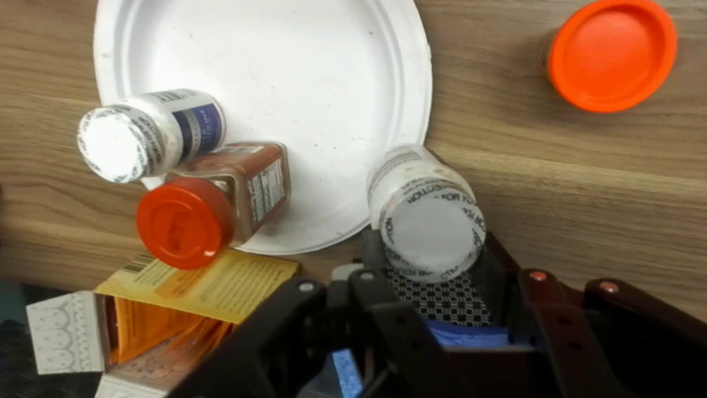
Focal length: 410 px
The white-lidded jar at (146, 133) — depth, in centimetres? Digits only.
20.8

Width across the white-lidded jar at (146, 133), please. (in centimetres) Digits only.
4.5

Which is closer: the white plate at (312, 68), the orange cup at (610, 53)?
orange cup

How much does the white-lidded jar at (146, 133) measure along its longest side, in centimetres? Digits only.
8.8

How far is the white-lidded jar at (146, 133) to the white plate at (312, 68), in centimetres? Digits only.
10.9

